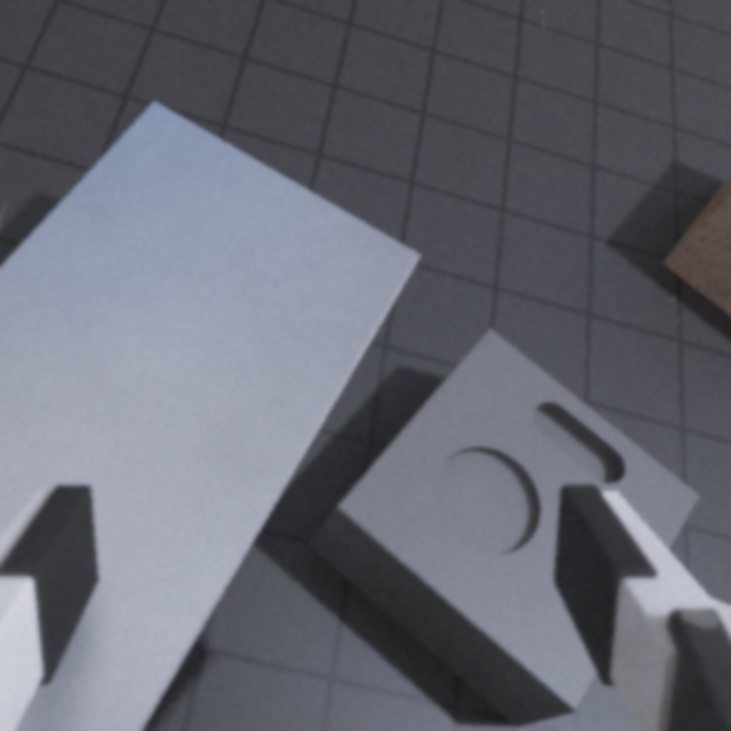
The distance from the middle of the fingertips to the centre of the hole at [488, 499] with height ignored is 7 cm.
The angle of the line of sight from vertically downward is 32 deg.
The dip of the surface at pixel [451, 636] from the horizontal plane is 90 deg.
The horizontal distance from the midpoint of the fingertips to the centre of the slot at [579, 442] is 11 cm.
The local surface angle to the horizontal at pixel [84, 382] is 0 deg.
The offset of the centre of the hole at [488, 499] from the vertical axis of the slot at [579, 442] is 4 cm.
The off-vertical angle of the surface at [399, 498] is 90 deg.
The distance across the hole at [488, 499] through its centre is 3 cm.
